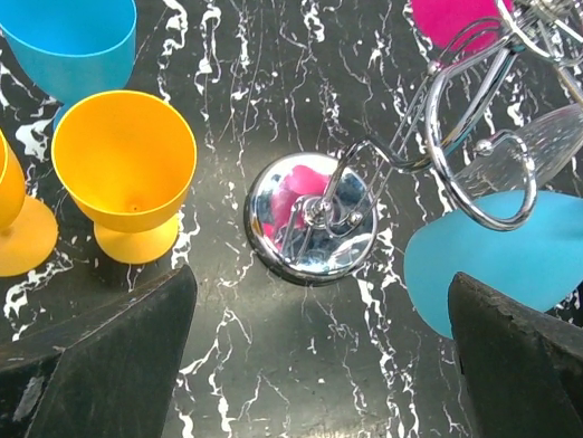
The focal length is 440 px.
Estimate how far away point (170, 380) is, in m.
0.13
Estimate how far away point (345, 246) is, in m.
0.46
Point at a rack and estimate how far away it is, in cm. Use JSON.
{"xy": [308, 212], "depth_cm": 45.3}
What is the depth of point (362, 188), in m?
0.48
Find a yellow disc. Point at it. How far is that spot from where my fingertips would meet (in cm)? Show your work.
Where the fingertips would meet: at (319, 280), depth: about 14.9 cm
Yellow disc: at (130, 248), depth: about 39.9 cm
Forward = object depth - fingertip depth = 39.9 - 14.9 = 25.0 cm
Right of the fingertips: about -17.7 cm
Down from the fingertips: about 0.3 cm
Straight-line distance = sqrt(forward^2 + right^2 + down^2) = sqrt(25.0^2 + (-17.7)^2 + 0.3^2) = 30.6 cm
